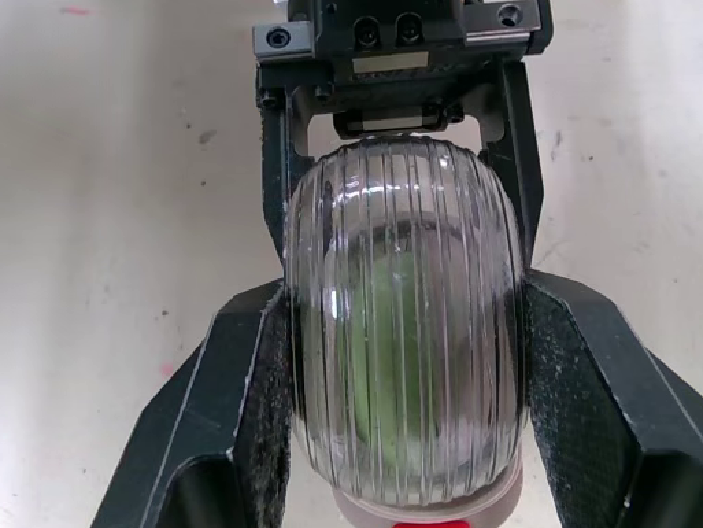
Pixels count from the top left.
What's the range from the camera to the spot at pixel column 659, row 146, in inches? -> 8.1 in
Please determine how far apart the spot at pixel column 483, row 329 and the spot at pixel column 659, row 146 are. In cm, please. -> 16.2 cm
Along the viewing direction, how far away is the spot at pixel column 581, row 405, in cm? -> 6.9 cm
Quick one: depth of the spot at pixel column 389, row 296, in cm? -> 8.6 cm
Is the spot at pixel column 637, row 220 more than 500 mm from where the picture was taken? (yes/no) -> No
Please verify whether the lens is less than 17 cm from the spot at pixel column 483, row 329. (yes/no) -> Yes
